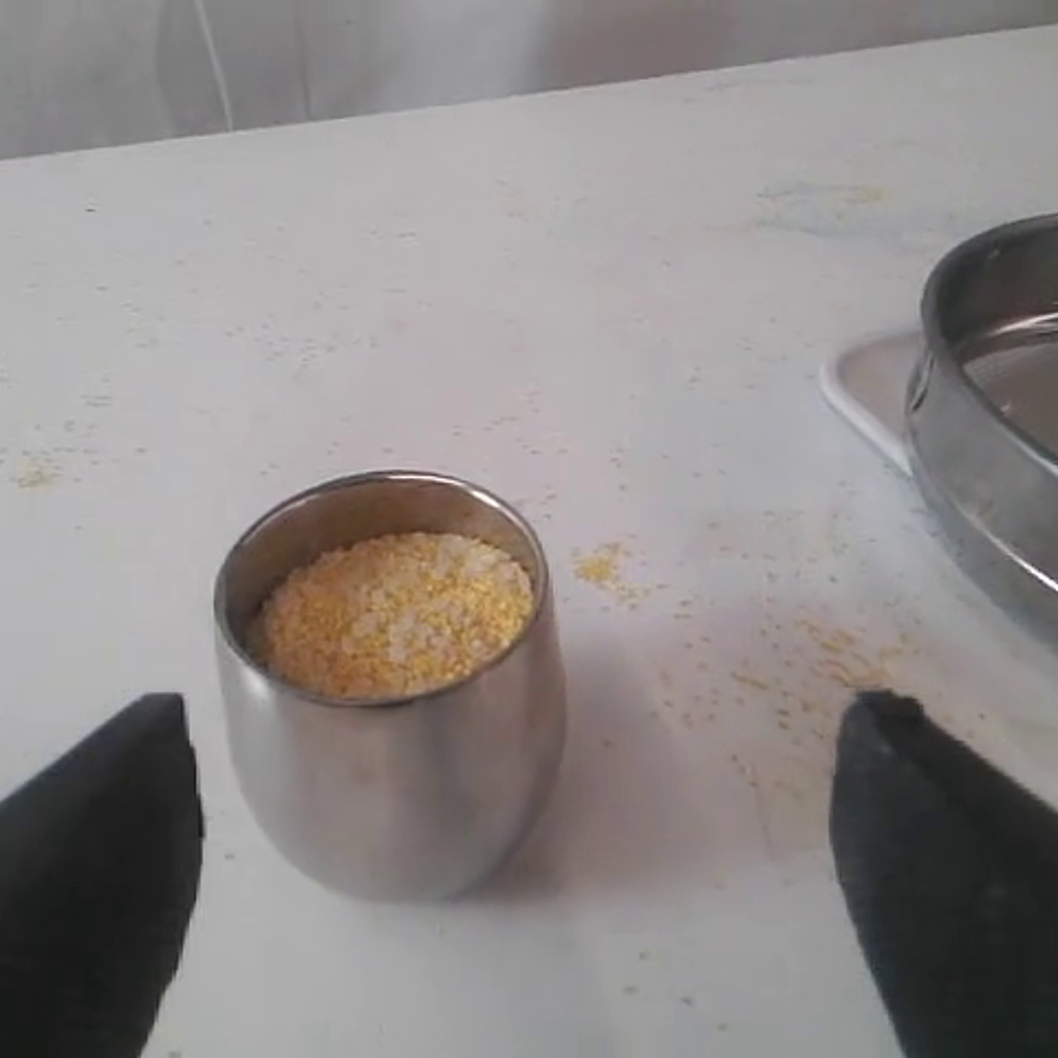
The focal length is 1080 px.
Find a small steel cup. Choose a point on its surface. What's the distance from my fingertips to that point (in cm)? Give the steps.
Where the fingertips would meet: pixel (519, 770), depth ≈ 12.0 cm
Small steel cup: pixel (397, 799), depth ≈ 20.3 cm
Ahead = object depth - fingertip depth = 20.3 - 12.0 = 8.3 cm
Right of the fingertips ≈ -2.2 cm
Down from the fingertips ≈ 2.7 cm
Straight-line distance = √(ahead² + right² + down²) = √(8.3² + (-2.2)² + 2.7²) = 9.0 cm
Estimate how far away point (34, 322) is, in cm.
44.3
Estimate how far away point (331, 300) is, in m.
0.456
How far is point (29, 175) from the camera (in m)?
0.568
